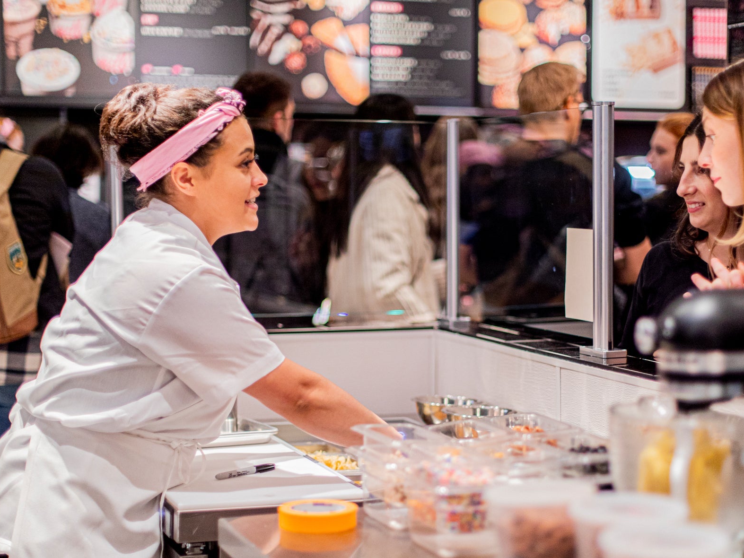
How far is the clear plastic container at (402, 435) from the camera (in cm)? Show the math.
Opposite edges: (352, 427), (442, 440)
Physical span ≈ 14.8 cm
Span in the image = √((442 - 352)² + (440 - 427)²) = 91 px
Focal length ≈ 1040 px
Distance = focal length × physical span / span in the image = 1040 × 14.8 / 91 = 169.1 cm
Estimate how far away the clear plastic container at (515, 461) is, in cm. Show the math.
Opposite edges: (477, 453), (560, 450)
Physical span ≈ 12.0 cm
Span in the image = √((560 - 477)² + (453 - 450)²) = 83 px
Distance = focal length × physical span / span in the image = 1040 × 12.0 / 83 = 150.4 cm
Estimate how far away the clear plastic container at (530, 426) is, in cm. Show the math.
Opposite edges: (485, 421), (576, 427)
Physical span ≈ 16.6 cm
Span in the image = √((576 - 485)² + (427 - 421)²) = 91 px
Distance = focal length × physical span / span in the image = 1040 × 16.6 / 91 = 189.7 cm
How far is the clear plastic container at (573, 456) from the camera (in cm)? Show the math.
Opposite edges: (541, 443), (608, 443)
Physical span ≈ 9.5 cm
Span in the image = 608 - 541 = 67 px
Distance = focal length × physical span / span in the image = 1040 × 9.5 / 67 = 147.5 cm
